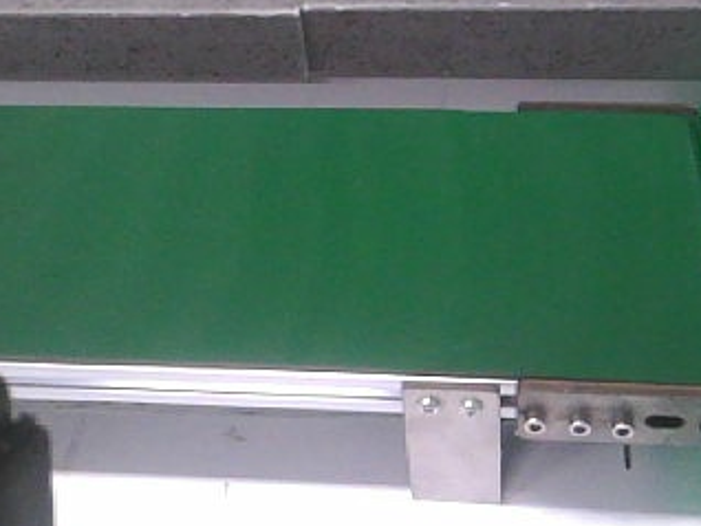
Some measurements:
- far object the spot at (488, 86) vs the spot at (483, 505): spot at (488, 86)
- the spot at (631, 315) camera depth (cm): 38.9
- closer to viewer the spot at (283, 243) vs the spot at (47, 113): spot at (283, 243)
